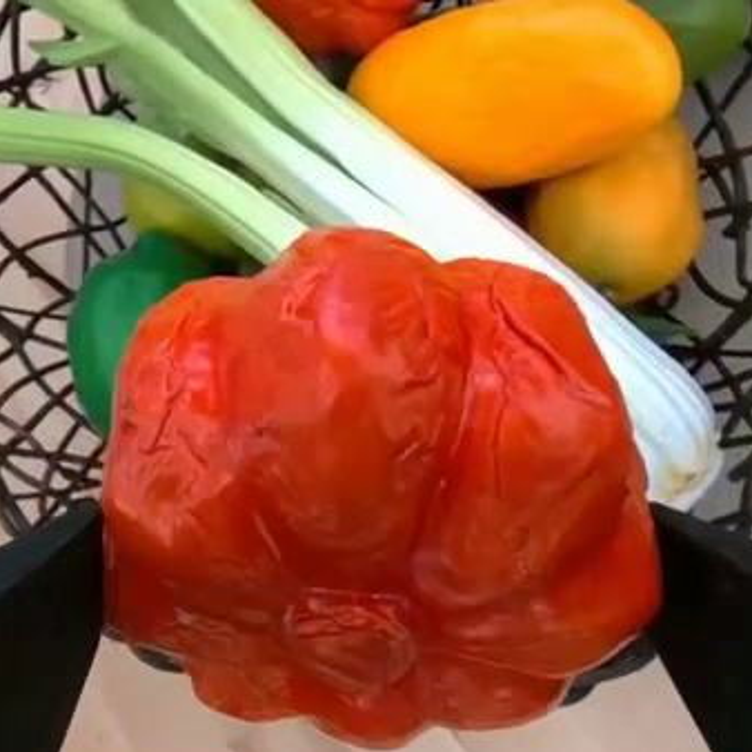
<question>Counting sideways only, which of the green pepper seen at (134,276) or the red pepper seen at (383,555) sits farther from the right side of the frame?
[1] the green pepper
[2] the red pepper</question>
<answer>1</answer>
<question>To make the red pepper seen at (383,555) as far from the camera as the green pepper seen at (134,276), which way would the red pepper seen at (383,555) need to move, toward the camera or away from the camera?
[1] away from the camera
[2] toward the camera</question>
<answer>1</answer>
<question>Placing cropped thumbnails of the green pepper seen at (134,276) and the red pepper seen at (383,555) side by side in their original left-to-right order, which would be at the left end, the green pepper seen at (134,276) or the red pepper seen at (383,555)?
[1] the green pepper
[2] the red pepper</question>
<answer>1</answer>
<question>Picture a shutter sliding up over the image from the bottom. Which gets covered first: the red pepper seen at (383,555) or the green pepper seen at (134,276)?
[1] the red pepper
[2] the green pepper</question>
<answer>1</answer>
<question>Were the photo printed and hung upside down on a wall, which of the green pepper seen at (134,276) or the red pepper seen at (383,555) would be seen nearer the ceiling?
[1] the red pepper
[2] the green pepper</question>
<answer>1</answer>
